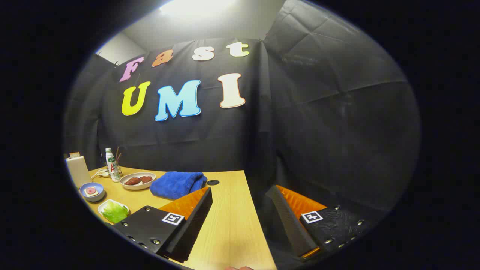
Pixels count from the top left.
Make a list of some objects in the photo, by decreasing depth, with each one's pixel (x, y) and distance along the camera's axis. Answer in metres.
- blue letter m: [187, 95], 0.699 m
- blue towel: [173, 185], 0.331 m

